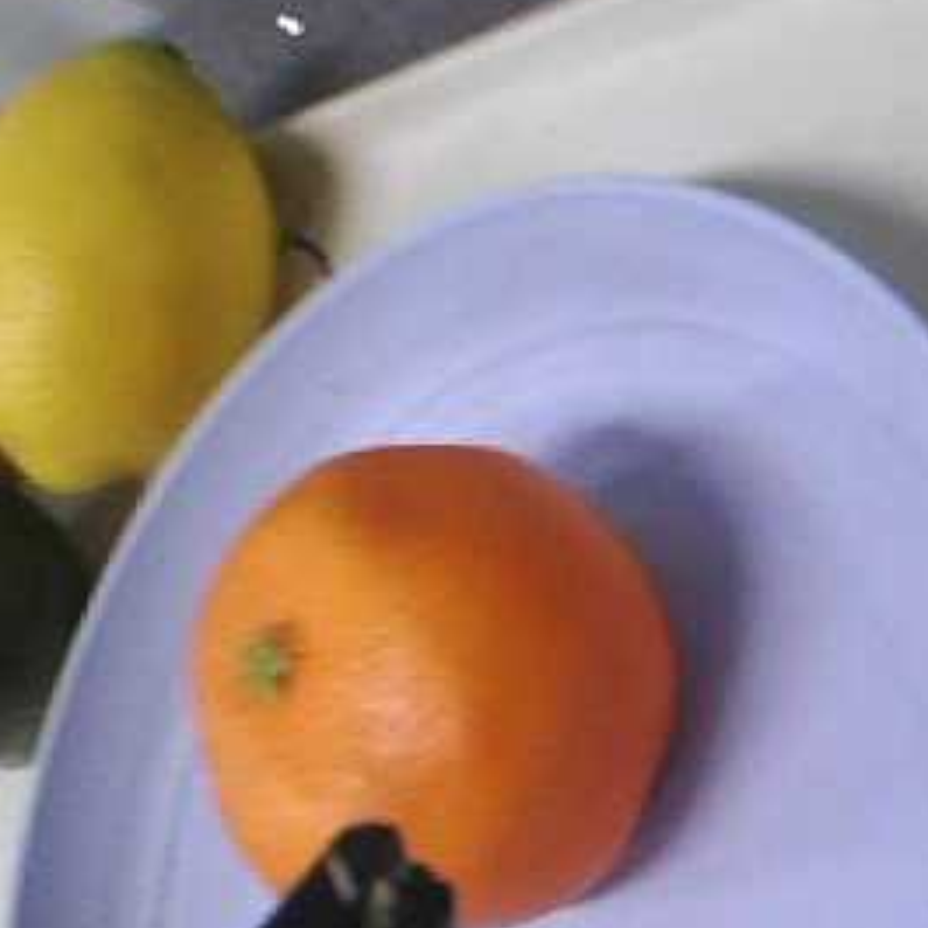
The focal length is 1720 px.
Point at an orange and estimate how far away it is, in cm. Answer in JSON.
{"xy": [432, 646], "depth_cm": 22.1}
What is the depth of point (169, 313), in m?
0.335
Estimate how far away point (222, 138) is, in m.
0.343
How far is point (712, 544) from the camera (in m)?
0.272
